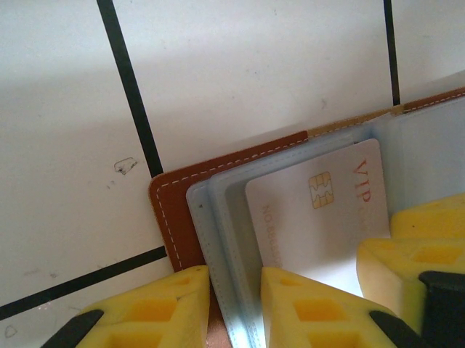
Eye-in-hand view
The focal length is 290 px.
Measured against the claw, the pale credit card at (313,210) lies right.
To be level with the pale credit card at (313,210), the gripper must still advance 1.4 centimeters.
